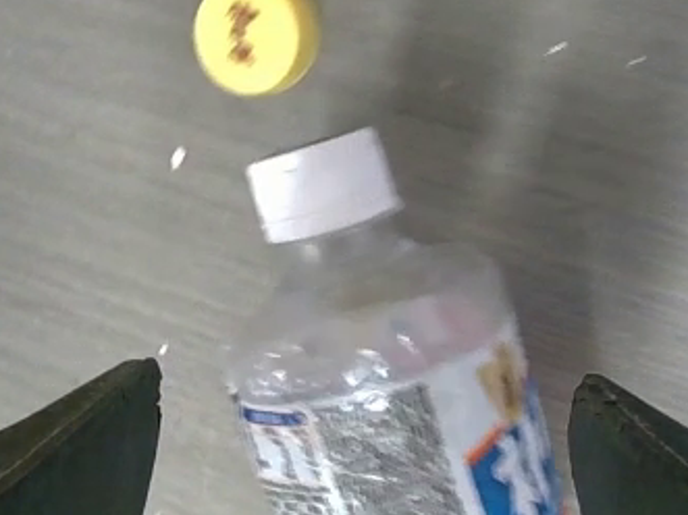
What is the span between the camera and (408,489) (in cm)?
16.3

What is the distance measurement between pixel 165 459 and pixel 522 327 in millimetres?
130

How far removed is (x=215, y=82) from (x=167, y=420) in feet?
0.363

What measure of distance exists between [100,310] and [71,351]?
0.069 feet

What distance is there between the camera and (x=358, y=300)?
0.164 meters

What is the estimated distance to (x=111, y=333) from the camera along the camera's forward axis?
0.262 meters

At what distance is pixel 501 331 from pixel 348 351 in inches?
1.29

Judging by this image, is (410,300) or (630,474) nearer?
(630,474)

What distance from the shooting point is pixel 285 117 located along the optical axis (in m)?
0.221

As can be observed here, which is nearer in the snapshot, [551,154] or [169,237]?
[551,154]

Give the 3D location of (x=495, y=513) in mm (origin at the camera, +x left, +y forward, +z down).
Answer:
(-31, 165, 53)

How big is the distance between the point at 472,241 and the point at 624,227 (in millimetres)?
38

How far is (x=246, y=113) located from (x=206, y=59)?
1.9 cm

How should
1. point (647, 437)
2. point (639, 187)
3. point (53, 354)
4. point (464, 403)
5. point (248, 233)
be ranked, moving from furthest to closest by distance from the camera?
point (53, 354) → point (248, 233) → point (639, 187) → point (464, 403) → point (647, 437)

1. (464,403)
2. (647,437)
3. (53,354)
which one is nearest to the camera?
(647,437)

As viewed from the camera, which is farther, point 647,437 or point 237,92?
point 237,92

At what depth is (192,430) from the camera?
0.863ft

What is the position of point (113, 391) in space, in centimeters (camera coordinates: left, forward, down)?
(3.6, 12.8, 2.1)

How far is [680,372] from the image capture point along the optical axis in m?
0.203

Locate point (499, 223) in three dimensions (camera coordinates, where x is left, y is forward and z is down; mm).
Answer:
(-40, 209, -9)

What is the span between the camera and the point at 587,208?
0.657 feet

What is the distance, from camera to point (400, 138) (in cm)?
21.2

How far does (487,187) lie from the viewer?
207 millimetres
